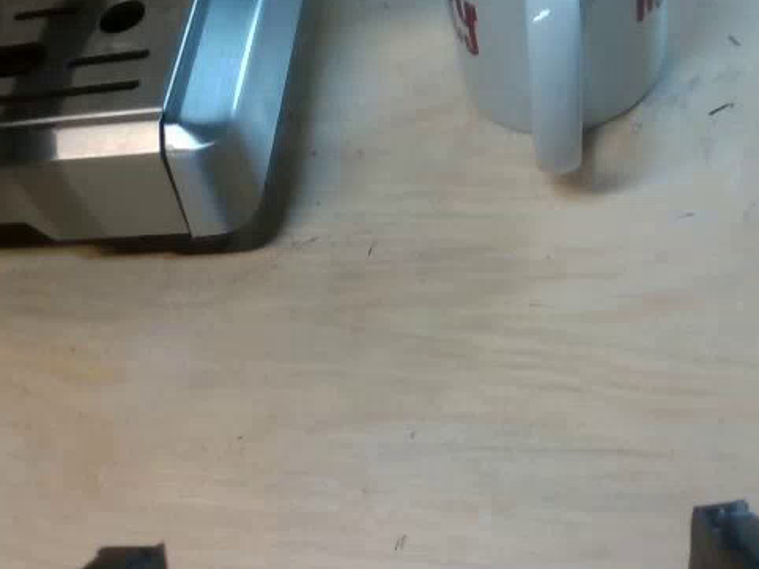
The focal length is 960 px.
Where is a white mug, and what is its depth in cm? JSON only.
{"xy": [559, 57], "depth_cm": 30.1}
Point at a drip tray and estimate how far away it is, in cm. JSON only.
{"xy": [70, 109], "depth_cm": 34.8}
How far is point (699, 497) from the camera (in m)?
0.29
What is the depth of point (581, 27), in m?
0.30
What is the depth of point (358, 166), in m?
0.39
